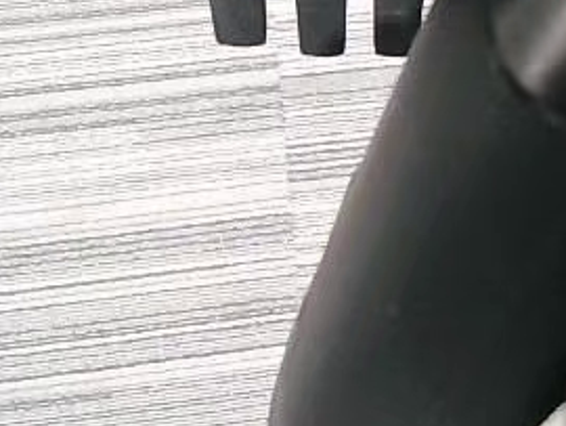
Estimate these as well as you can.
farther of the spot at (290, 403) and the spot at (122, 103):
the spot at (122, 103)
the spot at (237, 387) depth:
692 mm
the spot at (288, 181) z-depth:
684 mm
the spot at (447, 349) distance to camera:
75 mm
